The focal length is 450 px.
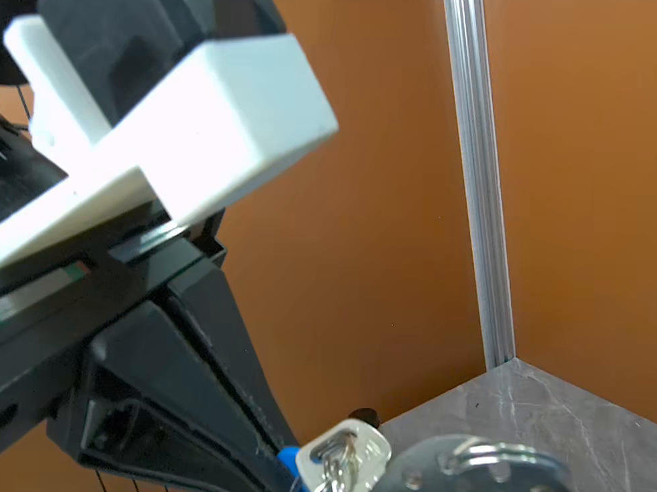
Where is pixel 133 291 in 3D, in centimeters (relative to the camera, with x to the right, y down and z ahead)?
(-5.5, 1.2, 12.8)

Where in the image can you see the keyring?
(337, 482)

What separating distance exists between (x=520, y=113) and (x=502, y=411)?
0.445 metres

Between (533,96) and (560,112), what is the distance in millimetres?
53

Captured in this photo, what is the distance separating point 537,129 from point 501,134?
7.6 cm

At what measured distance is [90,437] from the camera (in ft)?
0.450

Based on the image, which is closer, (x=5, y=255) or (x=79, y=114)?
(x=79, y=114)

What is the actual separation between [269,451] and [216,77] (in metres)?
0.100

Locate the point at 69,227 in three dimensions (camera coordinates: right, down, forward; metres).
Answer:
(-0.064, -0.004, 0.114)

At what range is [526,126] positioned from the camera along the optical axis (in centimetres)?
70.1

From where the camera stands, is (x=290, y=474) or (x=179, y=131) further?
(x=290, y=474)

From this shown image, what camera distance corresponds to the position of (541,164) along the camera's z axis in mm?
689

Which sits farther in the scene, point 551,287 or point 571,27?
point 551,287

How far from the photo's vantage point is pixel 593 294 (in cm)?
65.4

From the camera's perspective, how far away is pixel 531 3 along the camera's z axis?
645 mm

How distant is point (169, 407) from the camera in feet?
0.387

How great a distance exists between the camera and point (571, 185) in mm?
648

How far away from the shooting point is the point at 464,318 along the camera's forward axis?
2.705 ft
